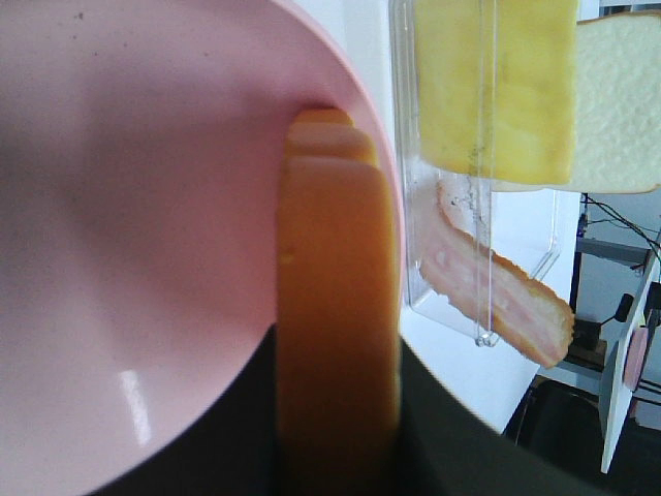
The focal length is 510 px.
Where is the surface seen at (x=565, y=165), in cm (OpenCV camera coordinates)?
(9.9, -2.5, 21.5)

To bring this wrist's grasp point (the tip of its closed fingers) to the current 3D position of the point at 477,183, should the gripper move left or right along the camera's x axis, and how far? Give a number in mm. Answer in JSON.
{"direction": "right", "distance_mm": 70}

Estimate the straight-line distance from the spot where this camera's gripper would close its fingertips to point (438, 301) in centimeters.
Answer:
18.4

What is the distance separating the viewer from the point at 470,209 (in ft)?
0.817

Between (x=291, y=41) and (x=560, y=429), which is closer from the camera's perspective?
(x=291, y=41)

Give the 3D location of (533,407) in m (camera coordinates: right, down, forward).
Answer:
(0.834, 0.742, 2.094)

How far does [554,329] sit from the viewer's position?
0.236m

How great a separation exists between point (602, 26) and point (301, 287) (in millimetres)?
281

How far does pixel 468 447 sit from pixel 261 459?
0.028m

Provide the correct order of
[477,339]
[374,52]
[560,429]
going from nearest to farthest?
[374,52], [477,339], [560,429]

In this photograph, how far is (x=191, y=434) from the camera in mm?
74

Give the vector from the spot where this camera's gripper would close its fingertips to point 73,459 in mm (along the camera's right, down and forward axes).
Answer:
(-63, 27, 8)

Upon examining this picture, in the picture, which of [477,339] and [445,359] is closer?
[477,339]

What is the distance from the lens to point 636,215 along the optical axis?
2.957m

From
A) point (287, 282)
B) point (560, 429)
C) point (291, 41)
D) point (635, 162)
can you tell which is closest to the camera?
point (287, 282)

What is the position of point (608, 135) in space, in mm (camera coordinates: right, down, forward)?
(162, -52, 298)

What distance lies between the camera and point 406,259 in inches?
11.55

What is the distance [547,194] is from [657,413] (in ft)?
8.084

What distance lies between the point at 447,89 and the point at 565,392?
86.54 inches

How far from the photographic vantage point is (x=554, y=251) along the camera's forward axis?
355 mm

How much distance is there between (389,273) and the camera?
0.255ft

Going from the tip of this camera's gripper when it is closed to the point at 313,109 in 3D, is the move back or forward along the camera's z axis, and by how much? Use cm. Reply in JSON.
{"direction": "forward", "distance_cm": 5.2}

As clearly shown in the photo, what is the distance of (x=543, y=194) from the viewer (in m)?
0.356

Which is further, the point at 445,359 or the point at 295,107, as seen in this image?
the point at 445,359

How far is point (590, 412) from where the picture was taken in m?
1.996

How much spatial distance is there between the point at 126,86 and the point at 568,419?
88.76 inches

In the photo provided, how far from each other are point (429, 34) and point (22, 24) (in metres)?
0.175
